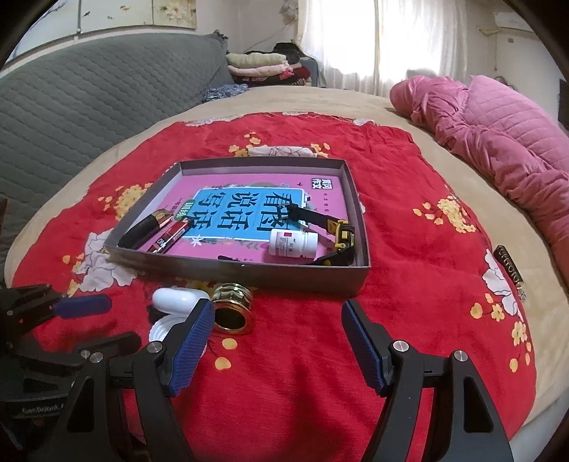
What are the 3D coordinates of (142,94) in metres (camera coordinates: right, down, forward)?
(-0.665, -0.665, 0.734)

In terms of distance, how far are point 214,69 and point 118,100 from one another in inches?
37.08

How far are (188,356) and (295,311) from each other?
0.13 m

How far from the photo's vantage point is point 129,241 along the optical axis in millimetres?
227

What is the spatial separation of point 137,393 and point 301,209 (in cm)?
23.2

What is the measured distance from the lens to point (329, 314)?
7.17 inches

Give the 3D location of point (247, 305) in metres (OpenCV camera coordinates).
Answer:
(-0.030, 0.061, 0.172)

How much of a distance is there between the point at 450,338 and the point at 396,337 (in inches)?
2.51

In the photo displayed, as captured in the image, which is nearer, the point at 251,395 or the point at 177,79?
the point at 251,395

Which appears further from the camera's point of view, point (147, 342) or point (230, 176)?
point (230, 176)

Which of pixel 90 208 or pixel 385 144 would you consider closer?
pixel 90 208

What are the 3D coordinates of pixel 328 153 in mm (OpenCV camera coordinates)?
(95, -167, 448)

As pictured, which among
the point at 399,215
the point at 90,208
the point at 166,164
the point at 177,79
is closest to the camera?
the point at 399,215

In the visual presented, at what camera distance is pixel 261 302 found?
195mm

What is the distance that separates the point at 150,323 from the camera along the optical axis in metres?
0.17

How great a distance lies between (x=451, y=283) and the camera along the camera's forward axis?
19.3 centimetres

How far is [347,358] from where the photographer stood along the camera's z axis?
0.489 feet

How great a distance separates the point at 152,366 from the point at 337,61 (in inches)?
117.18

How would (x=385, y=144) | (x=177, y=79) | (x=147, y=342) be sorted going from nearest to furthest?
(x=147, y=342), (x=385, y=144), (x=177, y=79)

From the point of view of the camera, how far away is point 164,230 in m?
0.27

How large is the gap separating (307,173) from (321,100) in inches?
35.22

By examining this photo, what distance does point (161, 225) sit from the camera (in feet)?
0.86

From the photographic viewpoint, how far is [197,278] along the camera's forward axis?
0.21 meters
